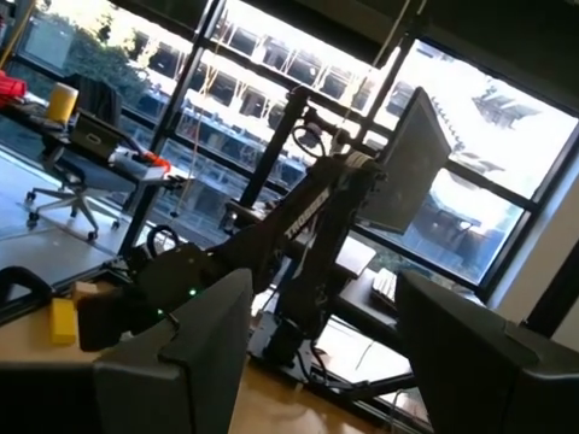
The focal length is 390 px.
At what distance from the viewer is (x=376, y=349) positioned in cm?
108.0

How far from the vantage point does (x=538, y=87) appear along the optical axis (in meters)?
3.049

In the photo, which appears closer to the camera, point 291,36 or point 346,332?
point 346,332

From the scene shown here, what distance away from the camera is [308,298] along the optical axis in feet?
2.299

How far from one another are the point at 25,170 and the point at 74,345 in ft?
12.471

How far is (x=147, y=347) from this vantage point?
0.207ft

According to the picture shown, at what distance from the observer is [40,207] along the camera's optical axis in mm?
2951

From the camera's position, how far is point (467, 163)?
3.426 m

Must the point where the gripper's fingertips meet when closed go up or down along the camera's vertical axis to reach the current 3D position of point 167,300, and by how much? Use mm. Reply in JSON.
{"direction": "down", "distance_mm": 71}

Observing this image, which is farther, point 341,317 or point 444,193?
point 444,193

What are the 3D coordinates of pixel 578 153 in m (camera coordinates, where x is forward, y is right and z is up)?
(3.154, 2.352, 0.514)

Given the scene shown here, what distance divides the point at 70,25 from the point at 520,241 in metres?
4.481

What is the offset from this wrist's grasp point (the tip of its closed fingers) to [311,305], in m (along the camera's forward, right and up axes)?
(0.591, 0.030, -0.140)

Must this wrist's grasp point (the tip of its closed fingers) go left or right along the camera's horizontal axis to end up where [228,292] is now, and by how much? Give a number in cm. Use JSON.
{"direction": "left", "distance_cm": 2.4}

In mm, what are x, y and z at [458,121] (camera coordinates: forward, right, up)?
(3383, 1471, 831)

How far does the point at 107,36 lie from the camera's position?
350.5 centimetres

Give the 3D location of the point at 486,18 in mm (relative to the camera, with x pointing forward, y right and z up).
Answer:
(3029, 1537, 1546)

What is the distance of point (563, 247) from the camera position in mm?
3025

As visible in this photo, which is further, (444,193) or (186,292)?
(444,193)

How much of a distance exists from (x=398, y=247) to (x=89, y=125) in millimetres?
2697

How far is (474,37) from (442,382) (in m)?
3.605

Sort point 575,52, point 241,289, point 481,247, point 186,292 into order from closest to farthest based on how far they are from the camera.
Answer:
1. point 241,289
2. point 186,292
3. point 575,52
4. point 481,247

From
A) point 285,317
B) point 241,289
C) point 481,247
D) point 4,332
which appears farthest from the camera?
point 481,247

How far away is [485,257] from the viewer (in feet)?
11.685

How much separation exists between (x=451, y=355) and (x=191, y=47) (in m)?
3.794

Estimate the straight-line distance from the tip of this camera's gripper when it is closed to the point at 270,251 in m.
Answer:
0.386

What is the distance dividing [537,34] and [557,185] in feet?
3.980
